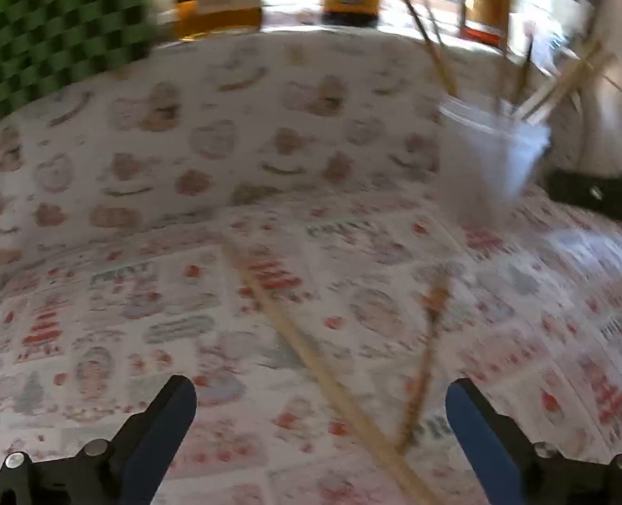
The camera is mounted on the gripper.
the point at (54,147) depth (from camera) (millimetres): 184
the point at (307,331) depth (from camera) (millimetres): 180
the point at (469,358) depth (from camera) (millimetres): 162
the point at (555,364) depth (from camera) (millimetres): 153
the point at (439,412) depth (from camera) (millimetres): 139
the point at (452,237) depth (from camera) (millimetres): 249
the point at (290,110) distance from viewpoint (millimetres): 252
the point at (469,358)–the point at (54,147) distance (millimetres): 318
